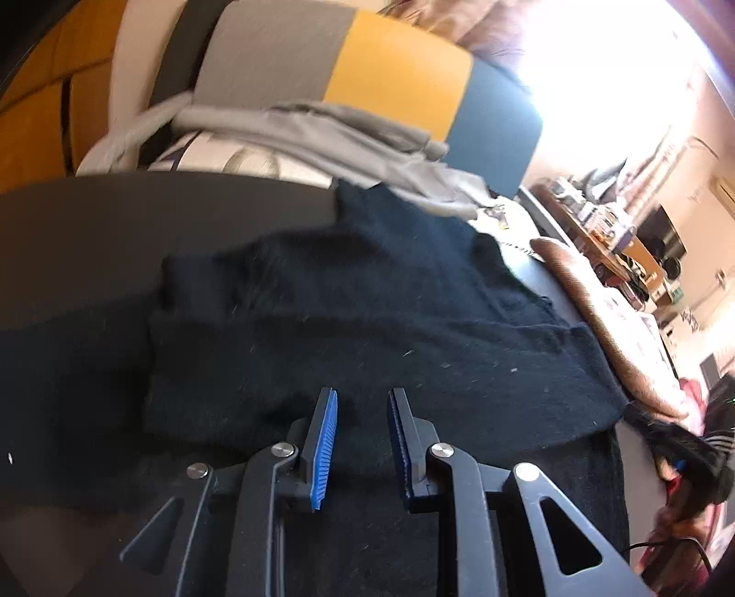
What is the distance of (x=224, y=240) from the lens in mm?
204

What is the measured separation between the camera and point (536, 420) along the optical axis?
7.02 inches

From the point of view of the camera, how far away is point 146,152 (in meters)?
0.399

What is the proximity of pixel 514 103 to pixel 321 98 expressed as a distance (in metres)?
0.629

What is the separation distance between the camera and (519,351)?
22.1 centimetres

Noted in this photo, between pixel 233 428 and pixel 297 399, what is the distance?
0.117ft

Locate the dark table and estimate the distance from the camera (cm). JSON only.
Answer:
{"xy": [138, 221], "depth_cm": 18.6}

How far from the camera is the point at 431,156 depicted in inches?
27.00

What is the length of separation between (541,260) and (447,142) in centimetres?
50.9

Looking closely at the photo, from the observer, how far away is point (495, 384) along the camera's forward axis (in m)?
0.187

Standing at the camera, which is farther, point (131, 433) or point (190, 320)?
point (190, 320)

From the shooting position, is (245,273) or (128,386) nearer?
(128,386)

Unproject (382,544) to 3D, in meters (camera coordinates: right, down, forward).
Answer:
(0.010, 0.104, 0.101)

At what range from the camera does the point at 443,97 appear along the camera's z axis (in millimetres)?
601

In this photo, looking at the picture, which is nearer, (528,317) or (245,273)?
(245,273)

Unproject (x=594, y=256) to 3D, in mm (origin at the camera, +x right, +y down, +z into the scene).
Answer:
(1011, -278, 897)

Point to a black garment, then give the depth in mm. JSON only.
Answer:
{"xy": [368, 312], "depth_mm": 182}

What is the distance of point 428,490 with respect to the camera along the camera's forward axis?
2.56 inches

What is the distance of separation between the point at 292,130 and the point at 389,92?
32.6cm
